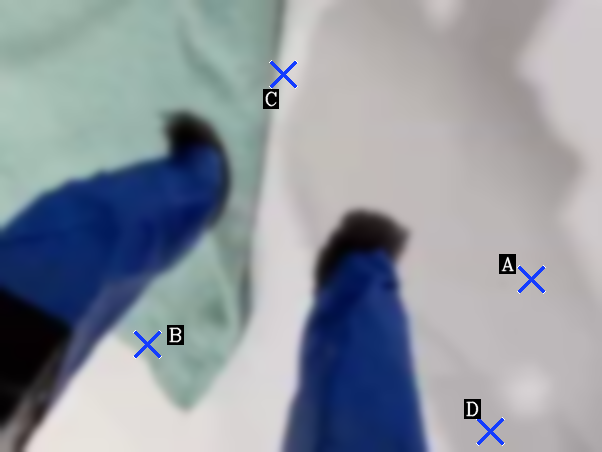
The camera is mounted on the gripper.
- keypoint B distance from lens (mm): 289
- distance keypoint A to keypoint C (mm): 77
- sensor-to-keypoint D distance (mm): 235
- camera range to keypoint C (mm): 236
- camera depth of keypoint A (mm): 220
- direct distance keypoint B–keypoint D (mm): 108
